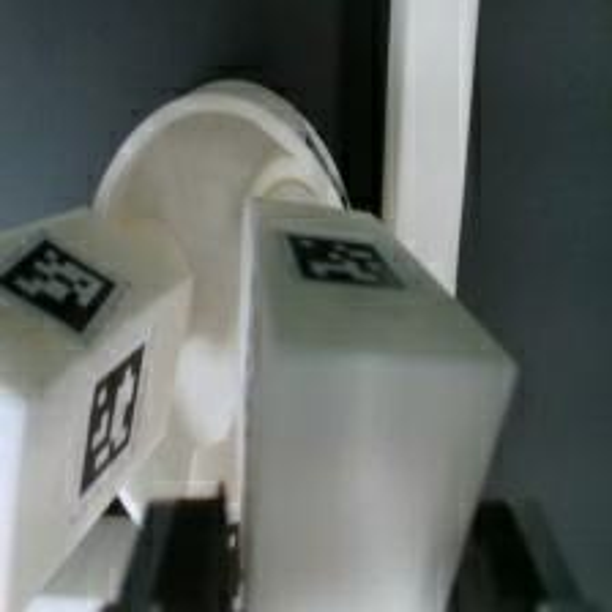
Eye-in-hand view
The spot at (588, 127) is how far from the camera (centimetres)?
16.4 centimetres
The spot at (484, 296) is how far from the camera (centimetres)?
17.7 centimetres
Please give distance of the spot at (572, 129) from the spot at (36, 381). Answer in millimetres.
179 millimetres
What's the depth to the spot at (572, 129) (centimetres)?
16.5 centimetres
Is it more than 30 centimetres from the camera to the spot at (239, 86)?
no
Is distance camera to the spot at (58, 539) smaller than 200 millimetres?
yes
